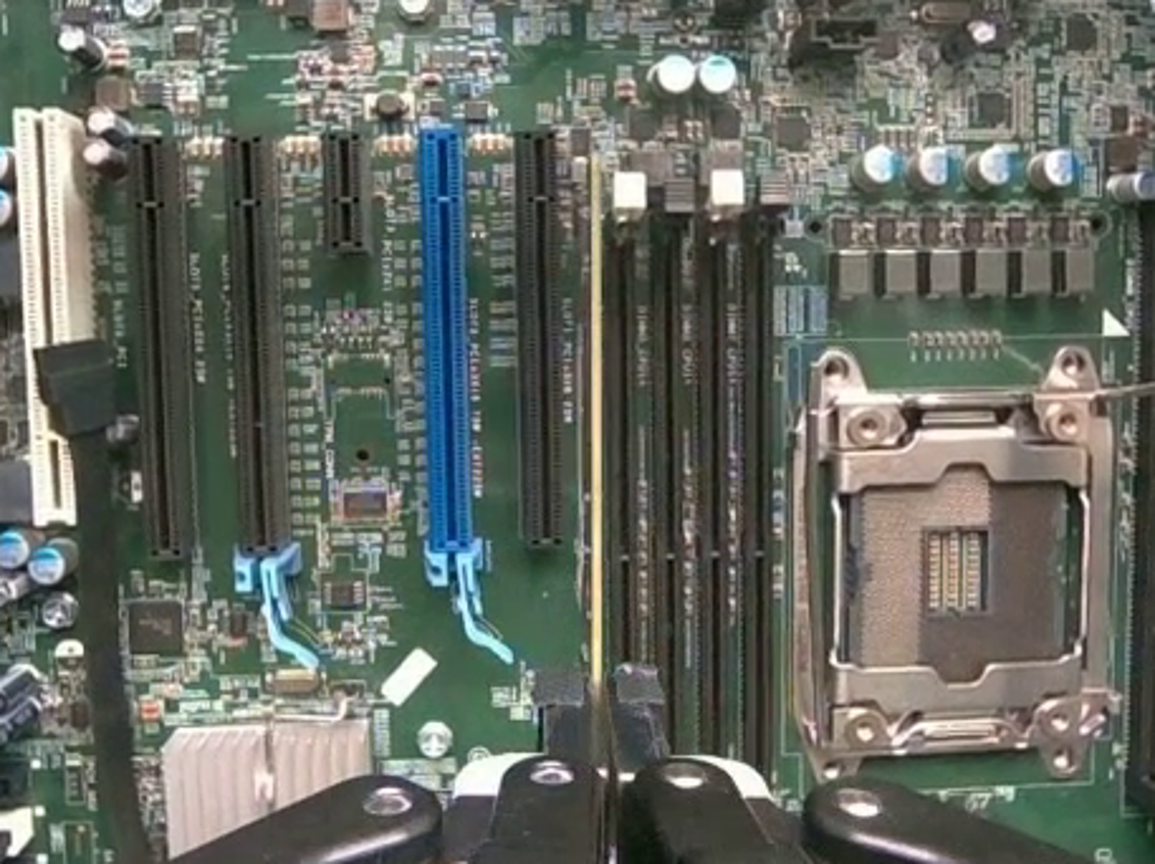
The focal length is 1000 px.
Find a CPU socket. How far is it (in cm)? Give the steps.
Pixel: (951, 574)
Edges: (952, 394), (956, 752)
Span in the image = √((956 − 952)² + (752 − 394)²) = 358 px
True span ≈ 8.4 cm
Depth = focal length × true span ÷ span in the image = 1000 × 8.4 ÷ 358 = 23.5 cm
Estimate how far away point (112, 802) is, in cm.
21.7
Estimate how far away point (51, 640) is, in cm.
22.1
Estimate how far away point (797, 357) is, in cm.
22.5
